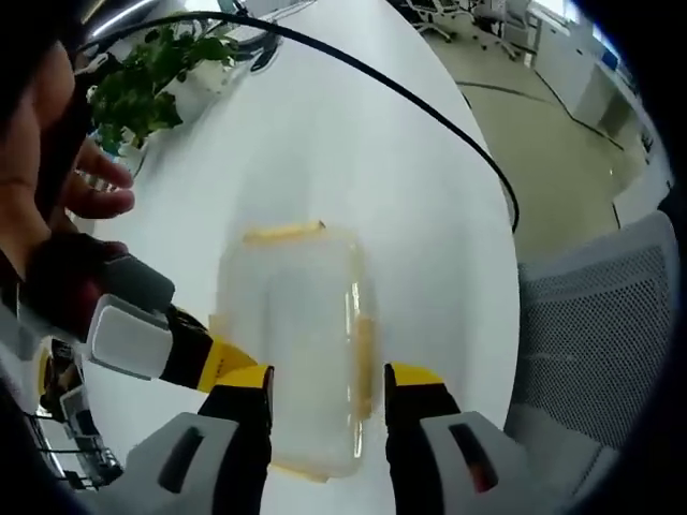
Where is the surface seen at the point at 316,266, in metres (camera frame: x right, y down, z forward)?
(-0.023, 0.006, 0.217)

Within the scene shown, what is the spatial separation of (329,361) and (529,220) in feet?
3.81

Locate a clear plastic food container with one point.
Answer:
(295, 322)

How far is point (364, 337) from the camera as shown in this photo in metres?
0.19

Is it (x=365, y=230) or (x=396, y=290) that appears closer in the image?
(x=396, y=290)

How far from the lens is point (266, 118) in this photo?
0.30 meters

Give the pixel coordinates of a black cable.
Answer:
(430, 113)

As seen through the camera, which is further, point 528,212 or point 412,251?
point 528,212

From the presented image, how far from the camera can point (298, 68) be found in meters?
0.33

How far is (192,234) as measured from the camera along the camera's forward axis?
276 millimetres

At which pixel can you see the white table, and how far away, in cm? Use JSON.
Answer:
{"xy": [354, 140], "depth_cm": 24.3}

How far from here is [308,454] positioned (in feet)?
0.56

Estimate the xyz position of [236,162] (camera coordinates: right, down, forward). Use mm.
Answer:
(-150, -143, 287)

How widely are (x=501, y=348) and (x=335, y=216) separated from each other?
0.21 m

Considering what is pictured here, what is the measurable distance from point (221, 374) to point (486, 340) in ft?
0.66

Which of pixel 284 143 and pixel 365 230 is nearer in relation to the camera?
pixel 365 230

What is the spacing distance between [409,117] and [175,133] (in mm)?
555

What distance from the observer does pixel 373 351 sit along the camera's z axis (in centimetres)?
18.6

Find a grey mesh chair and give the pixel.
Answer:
(590, 322)

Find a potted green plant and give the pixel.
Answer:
(150,81)

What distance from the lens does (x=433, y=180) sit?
20.8 centimetres

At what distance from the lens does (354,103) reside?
260mm
